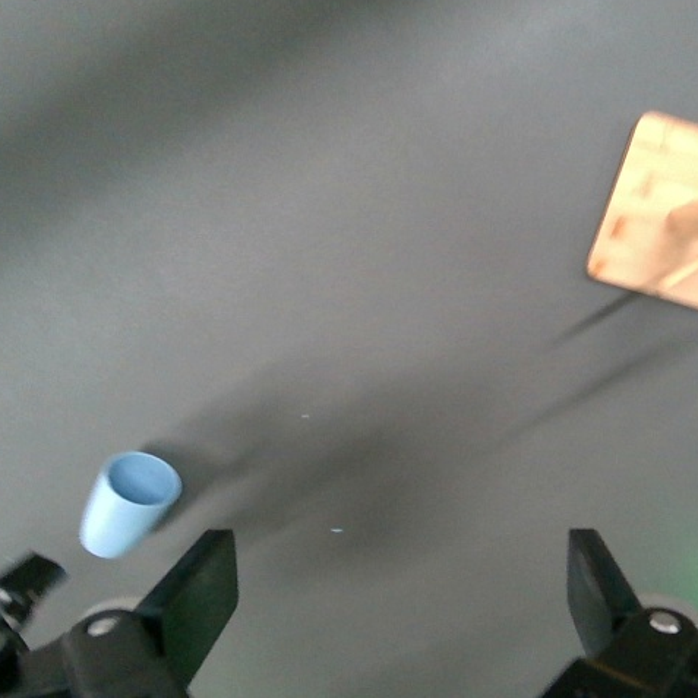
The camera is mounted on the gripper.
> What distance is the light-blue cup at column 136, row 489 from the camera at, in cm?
60.1cm
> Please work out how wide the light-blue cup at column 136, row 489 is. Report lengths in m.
0.079m
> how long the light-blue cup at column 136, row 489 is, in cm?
11.8cm
